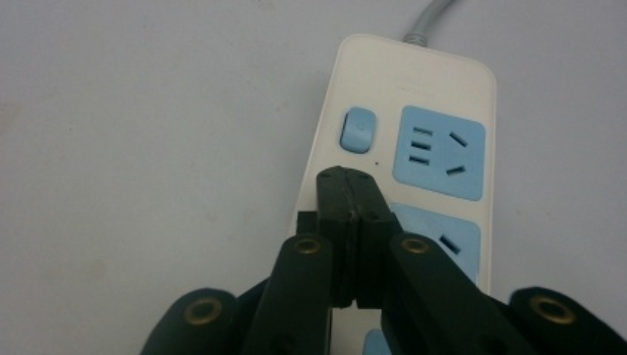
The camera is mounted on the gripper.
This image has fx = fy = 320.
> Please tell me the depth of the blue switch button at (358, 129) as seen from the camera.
Relative to the camera, the blue switch button at (358, 129) sits at a depth of 12.2 centimeters.
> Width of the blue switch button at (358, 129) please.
The breadth of the blue switch button at (358, 129) is about 1.1 centimeters.
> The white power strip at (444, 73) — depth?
The white power strip at (444, 73) has a depth from the camera of 13.7 centimeters.
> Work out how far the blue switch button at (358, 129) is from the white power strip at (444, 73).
The segment joining the blue switch button at (358, 129) and the white power strip at (444, 73) has a length of 4.9 centimeters.
